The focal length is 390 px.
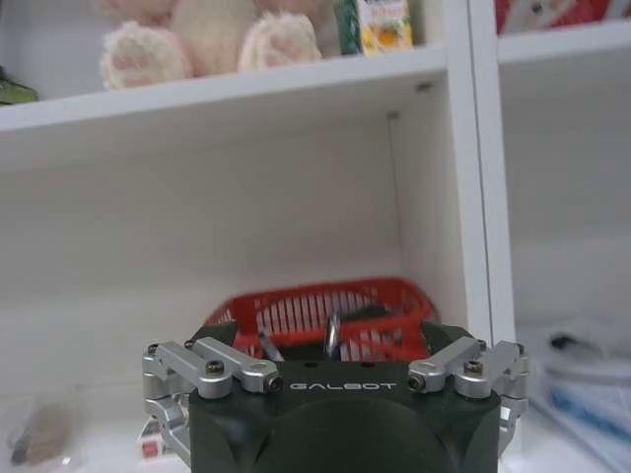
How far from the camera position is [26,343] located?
1.883 ft

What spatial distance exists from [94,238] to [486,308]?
0.516 meters

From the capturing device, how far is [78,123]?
30.4 centimetres

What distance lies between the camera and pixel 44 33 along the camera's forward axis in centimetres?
51.3

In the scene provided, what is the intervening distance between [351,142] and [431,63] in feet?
0.800

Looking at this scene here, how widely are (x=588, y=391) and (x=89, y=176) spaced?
634 mm

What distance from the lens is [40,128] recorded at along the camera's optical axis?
11.93 inches

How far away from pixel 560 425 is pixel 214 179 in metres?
0.482

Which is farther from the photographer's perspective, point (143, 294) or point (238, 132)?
point (143, 294)

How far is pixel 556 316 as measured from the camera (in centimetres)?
55.7

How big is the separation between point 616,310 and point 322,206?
45.3 centimetres

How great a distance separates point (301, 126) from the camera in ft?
1.537

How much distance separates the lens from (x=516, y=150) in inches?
20.77

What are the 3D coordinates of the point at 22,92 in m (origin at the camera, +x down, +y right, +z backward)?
(-0.192, -0.374, -0.497)

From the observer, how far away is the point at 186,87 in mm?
290

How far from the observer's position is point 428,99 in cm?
34.3

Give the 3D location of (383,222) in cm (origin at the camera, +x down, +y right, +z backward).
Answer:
(-2.4, 10.2, -54.5)

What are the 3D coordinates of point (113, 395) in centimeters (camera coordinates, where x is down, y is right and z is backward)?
(22.2, -27.9, -54.3)

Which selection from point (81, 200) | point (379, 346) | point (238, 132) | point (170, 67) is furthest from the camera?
point (81, 200)

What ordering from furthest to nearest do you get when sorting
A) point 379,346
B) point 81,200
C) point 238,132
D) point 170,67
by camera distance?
point 81,200, point 238,132, point 379,346, point 170,67

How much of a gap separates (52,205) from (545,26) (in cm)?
66.7

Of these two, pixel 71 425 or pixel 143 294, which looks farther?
pixel 143 294

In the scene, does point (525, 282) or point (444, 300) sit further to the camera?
point (525, 282)
